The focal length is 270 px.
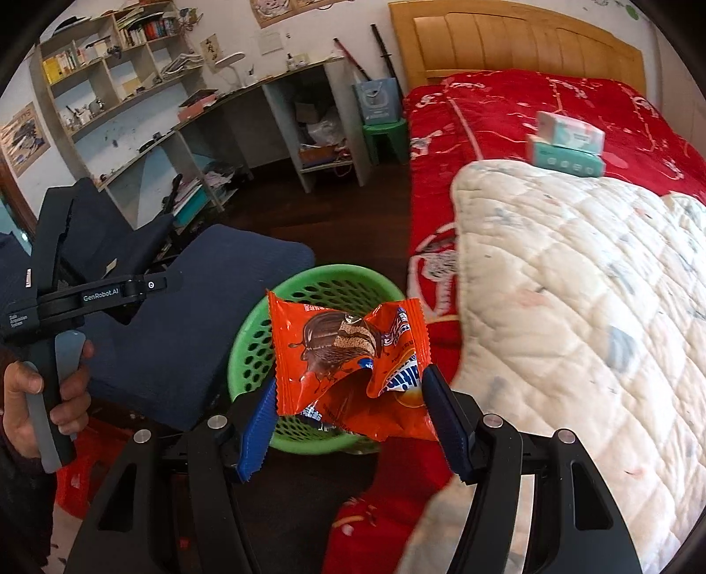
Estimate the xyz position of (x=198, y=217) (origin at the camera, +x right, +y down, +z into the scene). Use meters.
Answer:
(-1.138, -0.618, 1.714)

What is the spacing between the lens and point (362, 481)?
1.910 feet

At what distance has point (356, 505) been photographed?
218 mm

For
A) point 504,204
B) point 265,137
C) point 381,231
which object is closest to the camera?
point 504,204

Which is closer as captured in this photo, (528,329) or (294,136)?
(528,329)

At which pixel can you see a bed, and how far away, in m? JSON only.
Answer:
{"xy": [507, 115], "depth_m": 0.542}

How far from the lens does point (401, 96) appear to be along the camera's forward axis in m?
1.281

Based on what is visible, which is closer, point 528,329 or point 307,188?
point 528,329

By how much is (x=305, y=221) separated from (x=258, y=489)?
123.9cm

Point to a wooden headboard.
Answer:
[512,44]

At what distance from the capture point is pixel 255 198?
1778mm

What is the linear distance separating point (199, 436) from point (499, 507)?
0.080 meters

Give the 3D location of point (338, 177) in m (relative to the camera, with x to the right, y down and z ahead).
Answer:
(-0.090, -0.782, 1.600)

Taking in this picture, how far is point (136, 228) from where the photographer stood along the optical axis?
4.241 ft

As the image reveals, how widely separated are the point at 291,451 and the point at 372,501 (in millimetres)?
108

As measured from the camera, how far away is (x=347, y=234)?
4.014 ft

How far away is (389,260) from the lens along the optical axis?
1055 mm

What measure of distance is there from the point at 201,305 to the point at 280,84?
4.557ft

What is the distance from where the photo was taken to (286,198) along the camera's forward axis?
5.319 feet
